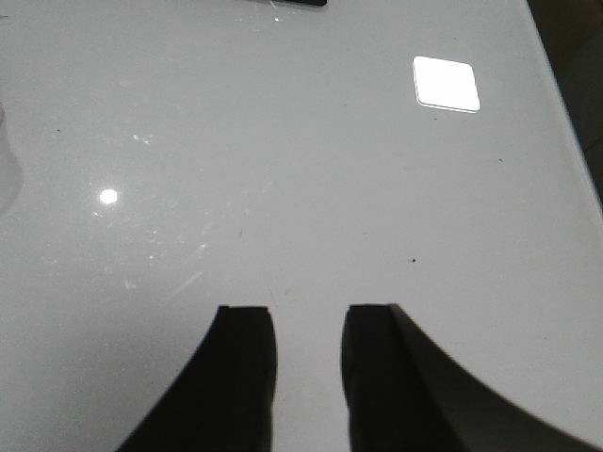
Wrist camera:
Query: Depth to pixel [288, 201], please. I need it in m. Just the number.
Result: 0.410
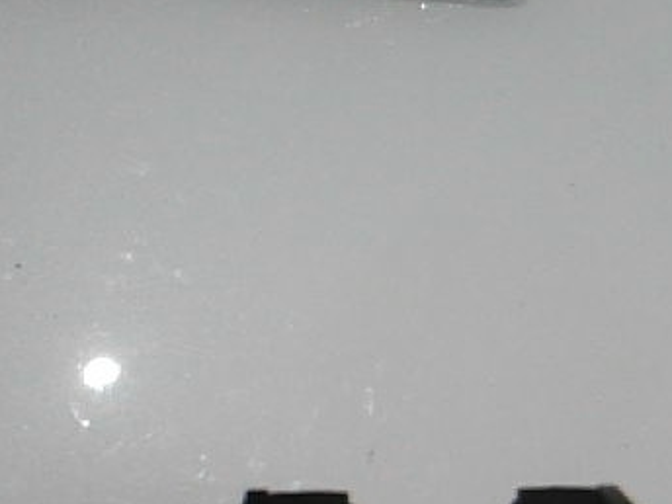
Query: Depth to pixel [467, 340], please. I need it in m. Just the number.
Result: 0.429
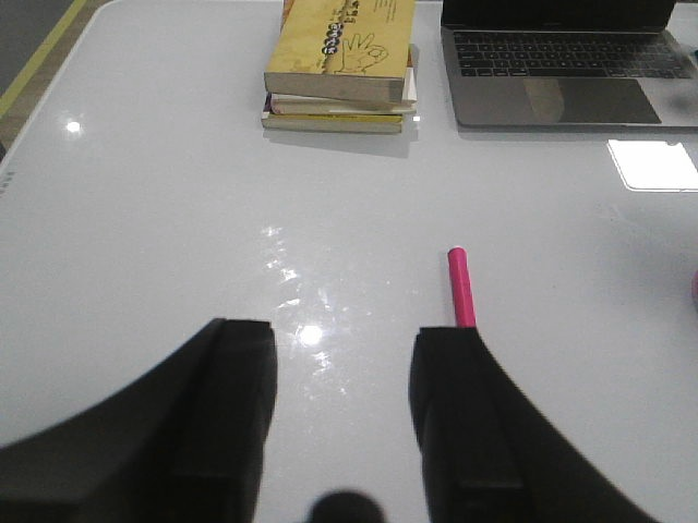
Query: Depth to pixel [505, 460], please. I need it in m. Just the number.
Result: 0.076
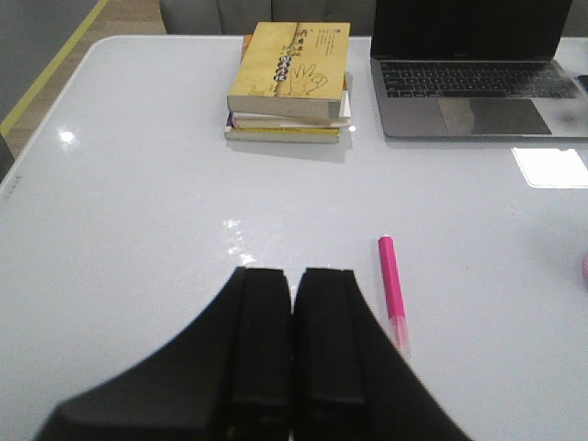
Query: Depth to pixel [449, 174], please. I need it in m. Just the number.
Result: 0.559
